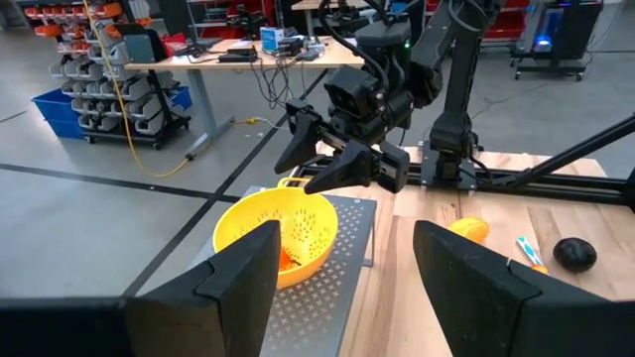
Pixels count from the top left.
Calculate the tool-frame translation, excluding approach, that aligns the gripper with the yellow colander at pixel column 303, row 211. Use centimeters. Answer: 3.5 centimeters left, 13.8 centimeters down.
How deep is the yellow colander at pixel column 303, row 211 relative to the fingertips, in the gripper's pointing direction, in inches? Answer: 12.3 inches.
